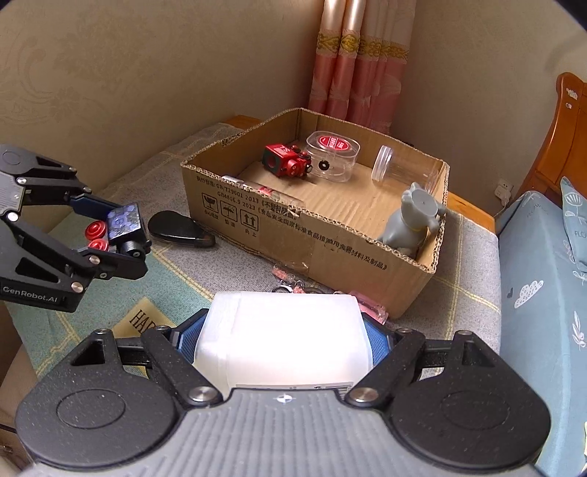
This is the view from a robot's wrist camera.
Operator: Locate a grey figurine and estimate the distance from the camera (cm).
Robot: (411, 220), 22.8 cm
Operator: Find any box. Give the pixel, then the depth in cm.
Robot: (294, 228), 22.8 cm
